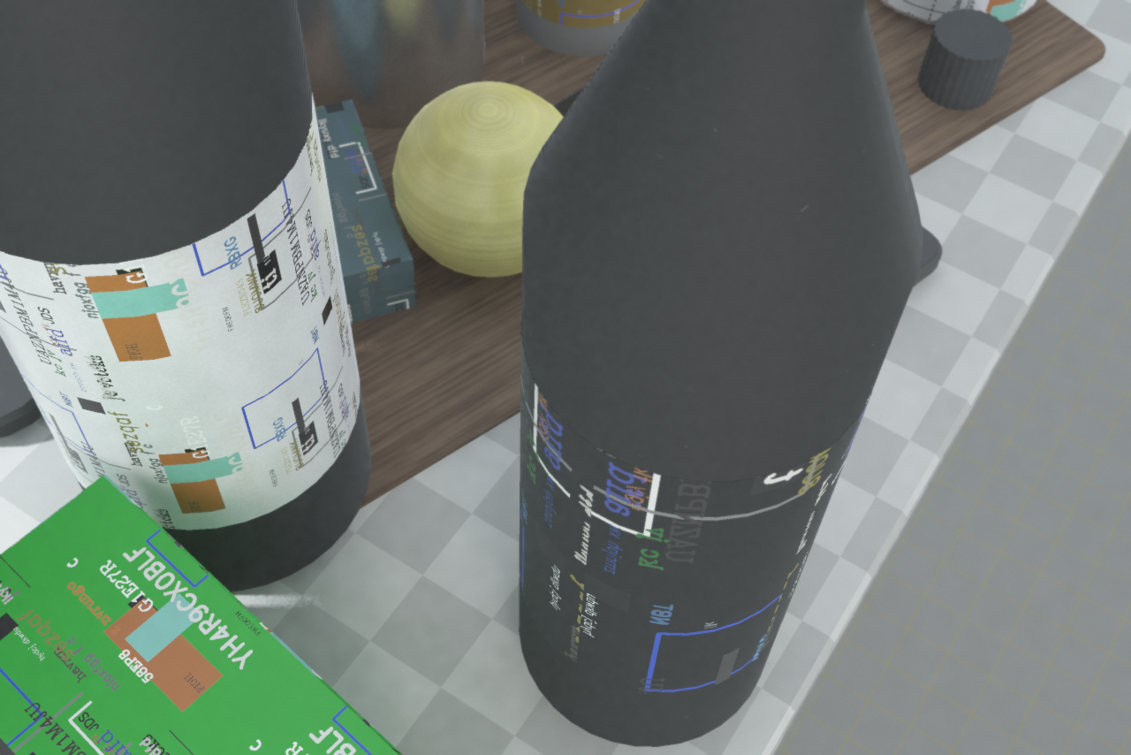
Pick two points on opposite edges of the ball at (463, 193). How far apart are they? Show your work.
Physical size ≈ 6.3 cm
Endpoints: (445, 265), (493, 82)
Size in pixels = √((493 - 445)² + (265 - 82)²) = 189 px
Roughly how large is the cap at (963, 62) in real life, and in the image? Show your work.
Physical size ≈ 4.0 cm
Endpoints: (948, 108), (981, 10)
Size in pixels = √((981 - 948)² + (108 - 10)²) = 103 px
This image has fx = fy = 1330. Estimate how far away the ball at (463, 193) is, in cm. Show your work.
Distance from the camera = focal length · physical size / size in pixels = 1330 · 6.3 / 189 = 44.3 cm
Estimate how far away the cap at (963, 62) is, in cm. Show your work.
Distance from the camera = focal length · physical size / size in pixels = 1330 · 4.0 / 103 = 51.7 cm
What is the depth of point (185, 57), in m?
0.247
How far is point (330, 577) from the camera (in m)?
0.411
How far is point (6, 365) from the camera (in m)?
0.438
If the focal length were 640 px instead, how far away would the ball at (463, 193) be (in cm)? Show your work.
Distance from the camera = focal length · physical size / size in pixels = 640 · 6.3 / 189 = 21.3 cm
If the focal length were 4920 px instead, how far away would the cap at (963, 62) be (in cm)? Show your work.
Distance from the camera = focal length · physical size / size in pixels = 4920 · 4.0 / 103 = 191.1 cm
